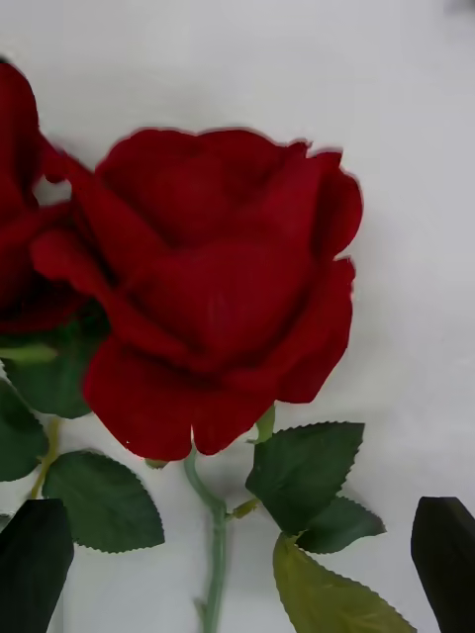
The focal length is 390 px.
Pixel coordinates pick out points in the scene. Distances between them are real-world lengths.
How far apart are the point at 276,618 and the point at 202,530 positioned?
6.2 centimetres

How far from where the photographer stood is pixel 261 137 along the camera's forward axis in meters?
0.131

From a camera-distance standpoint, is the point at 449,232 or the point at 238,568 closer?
the point at 449,232

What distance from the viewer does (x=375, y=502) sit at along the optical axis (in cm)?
17.1

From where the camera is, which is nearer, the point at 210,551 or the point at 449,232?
the point at 449,232

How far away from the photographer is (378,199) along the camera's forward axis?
0.463 ft

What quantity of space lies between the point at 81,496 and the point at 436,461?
149 mm

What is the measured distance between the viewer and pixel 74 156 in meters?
0.133

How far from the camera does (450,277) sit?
0.489ft

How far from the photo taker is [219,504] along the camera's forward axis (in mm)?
167

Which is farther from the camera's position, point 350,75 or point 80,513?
point 80,513

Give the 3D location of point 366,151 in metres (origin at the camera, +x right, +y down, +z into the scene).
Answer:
(0.048, -0.059, 0.137)

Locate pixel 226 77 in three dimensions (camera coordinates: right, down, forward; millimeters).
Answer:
(-2, -81, 130)

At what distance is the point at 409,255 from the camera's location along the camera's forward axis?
0.480 ft

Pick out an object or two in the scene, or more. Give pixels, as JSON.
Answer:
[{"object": "red rose", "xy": [212, 287]}]

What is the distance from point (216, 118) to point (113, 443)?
0.130 metres

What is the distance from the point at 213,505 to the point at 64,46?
18.1 cm

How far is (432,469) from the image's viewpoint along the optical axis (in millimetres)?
168
